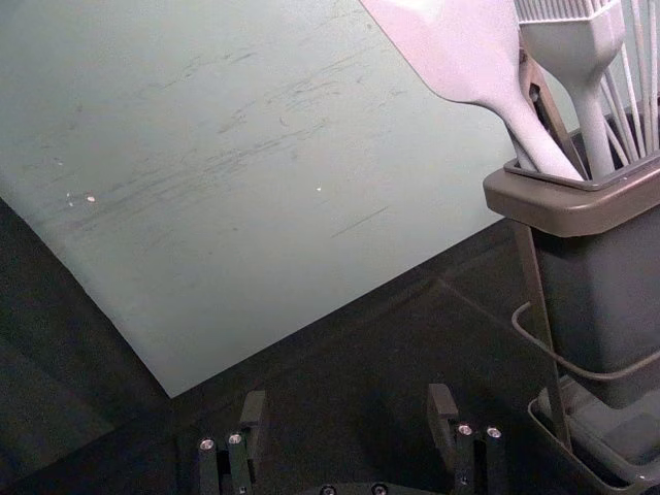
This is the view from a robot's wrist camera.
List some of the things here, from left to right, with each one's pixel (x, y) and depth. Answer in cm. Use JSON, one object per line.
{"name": "white spatula", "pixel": [464, 51], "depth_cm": 17.9}
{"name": "gray utensil holder", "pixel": [597, 243], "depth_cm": 18.6}

